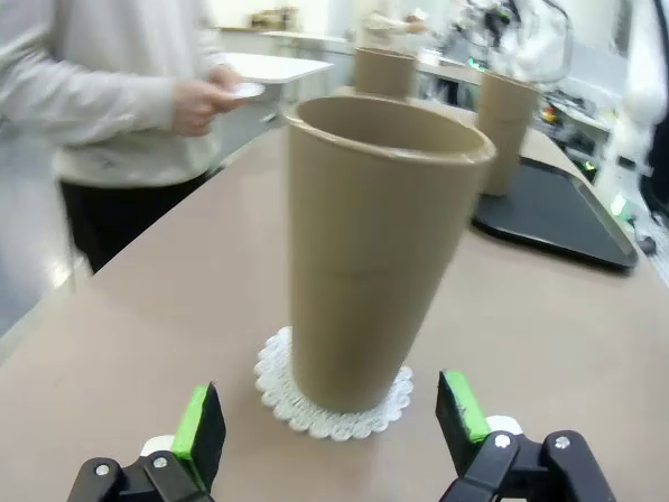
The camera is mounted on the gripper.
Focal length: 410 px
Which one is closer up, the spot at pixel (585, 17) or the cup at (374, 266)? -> cup at (374, 266)
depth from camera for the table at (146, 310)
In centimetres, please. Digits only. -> 25.6
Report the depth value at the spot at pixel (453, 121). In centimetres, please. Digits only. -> 19.1
